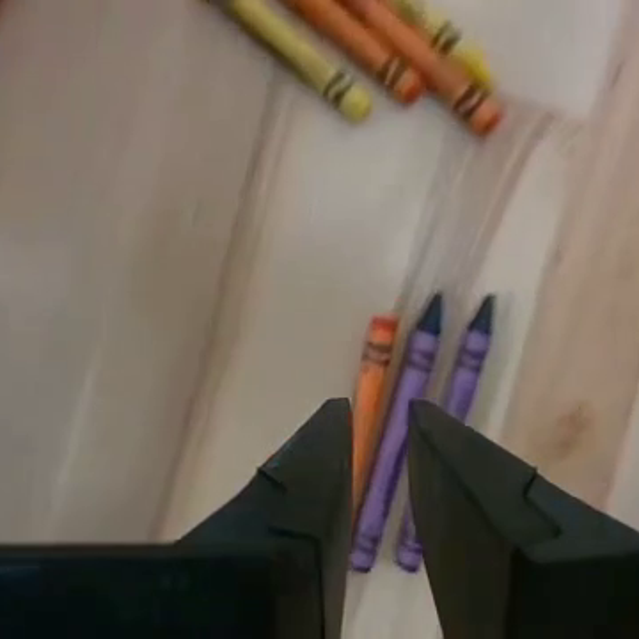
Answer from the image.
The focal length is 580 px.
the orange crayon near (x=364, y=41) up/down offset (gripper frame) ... up: 77 mm
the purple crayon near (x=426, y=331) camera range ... 179 mm
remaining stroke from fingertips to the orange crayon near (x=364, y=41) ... 95 mm
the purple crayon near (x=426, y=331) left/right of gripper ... right
